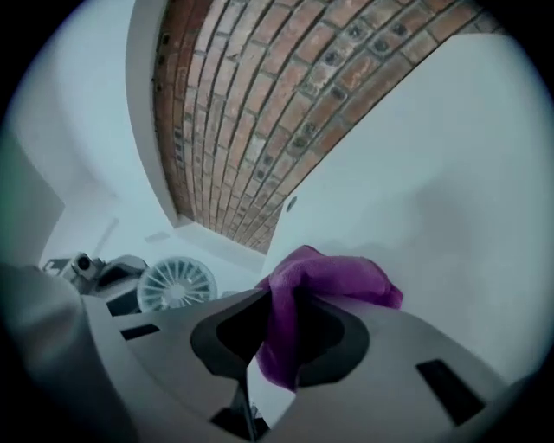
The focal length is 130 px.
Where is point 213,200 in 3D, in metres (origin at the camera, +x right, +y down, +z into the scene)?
(-0.412, -0.145, 0.740)

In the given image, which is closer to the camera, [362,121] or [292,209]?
[362,121]

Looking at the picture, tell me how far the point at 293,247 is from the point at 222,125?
0.456m

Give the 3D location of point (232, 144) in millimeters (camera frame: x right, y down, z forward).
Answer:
(-176, -292, 416)

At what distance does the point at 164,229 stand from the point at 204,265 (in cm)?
51.4

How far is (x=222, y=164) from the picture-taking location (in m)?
0.505

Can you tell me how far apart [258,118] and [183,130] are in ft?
1.120

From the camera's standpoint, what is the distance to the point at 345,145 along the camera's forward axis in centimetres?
28.2

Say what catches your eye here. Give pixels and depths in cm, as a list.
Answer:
- cloth [333,278]: 9.4 cm

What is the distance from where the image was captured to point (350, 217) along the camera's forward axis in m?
0.180

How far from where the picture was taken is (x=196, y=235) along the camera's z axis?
1.083 metres

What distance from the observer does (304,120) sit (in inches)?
12.02

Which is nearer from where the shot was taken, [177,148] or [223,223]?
[177,148]

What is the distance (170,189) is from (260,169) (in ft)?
2.521

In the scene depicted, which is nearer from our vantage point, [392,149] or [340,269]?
[340,269]

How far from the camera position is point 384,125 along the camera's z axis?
0.169 meters

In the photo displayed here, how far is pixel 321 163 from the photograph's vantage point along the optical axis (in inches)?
14.99

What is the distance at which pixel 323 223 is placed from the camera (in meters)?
0.235
